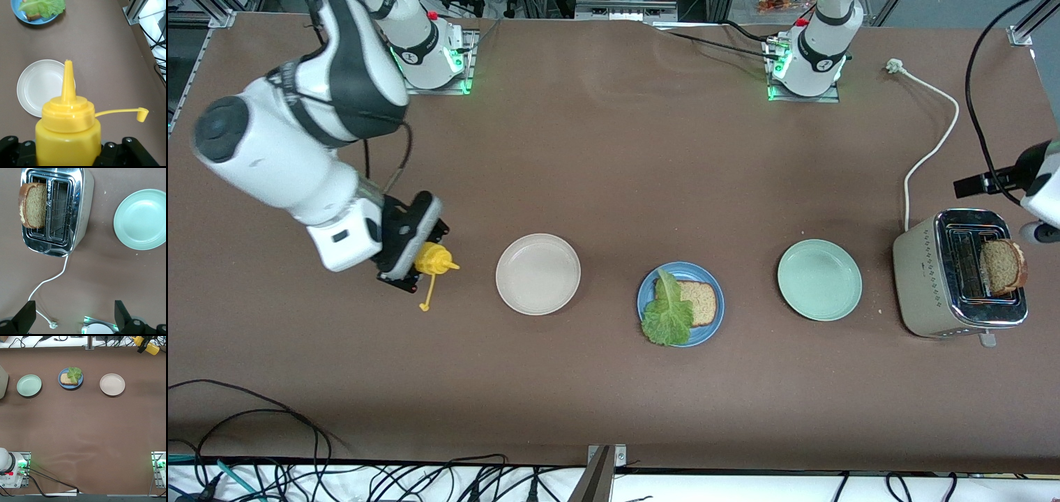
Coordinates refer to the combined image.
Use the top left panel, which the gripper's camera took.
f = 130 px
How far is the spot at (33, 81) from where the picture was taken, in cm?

approximately 46.9 cm

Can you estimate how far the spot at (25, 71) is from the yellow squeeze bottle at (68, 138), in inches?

approximately 16.8 in

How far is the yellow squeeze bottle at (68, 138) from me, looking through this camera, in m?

approximately 0.084 m

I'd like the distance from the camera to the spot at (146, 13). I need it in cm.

approximately 53.6 cm

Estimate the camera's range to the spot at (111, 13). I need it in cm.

approximately 52.7 cm

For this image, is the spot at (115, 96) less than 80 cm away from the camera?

yes

